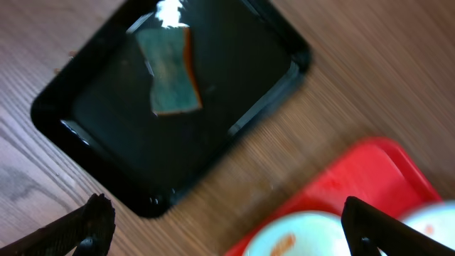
Operator: In this picture, the glossy black tray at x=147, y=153 is left of the gripper or right?
A: left B: right
Robot: A: left
Operator: What is the depth value of the glossy black tray?
A: 7.1 cm B: 14.4 cm C: 29.1 cm D: 58.6 cm
Robot: C: 29.1 cm
